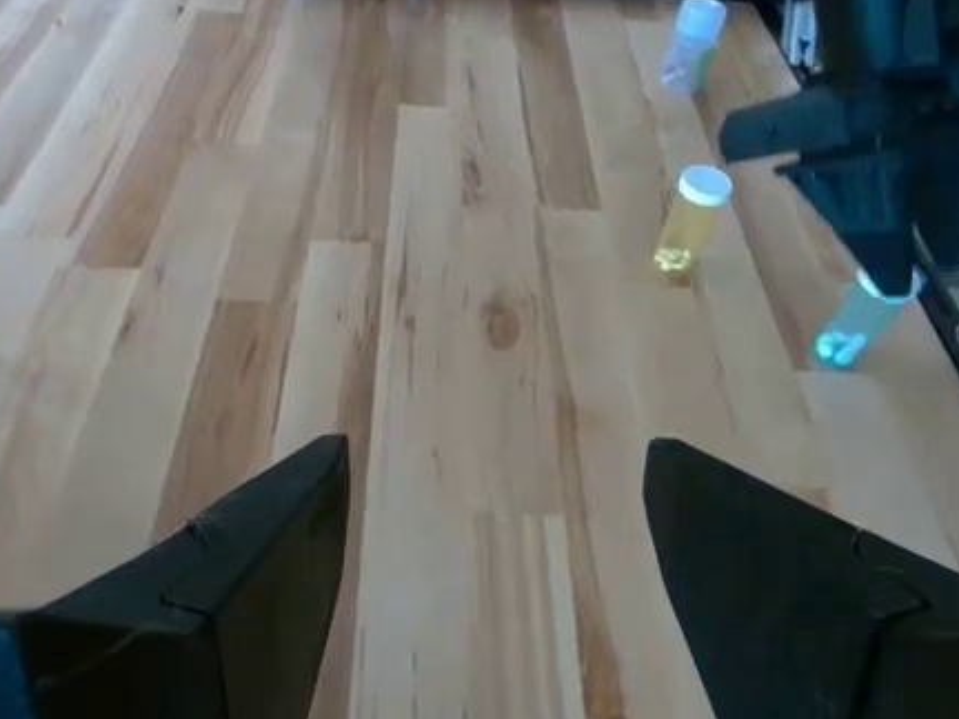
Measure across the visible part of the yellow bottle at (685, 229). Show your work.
True size ≈ 6.8 cm
Edge pixels: (666, 273), (714, 166)
Size in pixels = √((714 − 666)² + (273 − 166)²) = 117 px
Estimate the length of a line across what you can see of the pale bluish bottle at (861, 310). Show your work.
True size ≈ 2.7 cm
Edge pixels: (843, 294), (884, 331)
Size in pixels = √((884 − 843)² + (331 − 294)²) = 55 px
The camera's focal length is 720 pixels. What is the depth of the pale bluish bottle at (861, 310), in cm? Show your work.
Distance from the camera = focal length × true size ÷ size in pixels = 720 × 2.7 ÷ 55 = 35.3 cm
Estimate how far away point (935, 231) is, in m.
0.301
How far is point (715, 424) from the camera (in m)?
0.358
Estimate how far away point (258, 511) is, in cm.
7.8
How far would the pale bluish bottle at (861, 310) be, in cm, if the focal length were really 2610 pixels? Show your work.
Distance from the camera = focal length × true size ÷ size in pixels = 2610 × 2.7 ÷ 55 = 128.1 cm
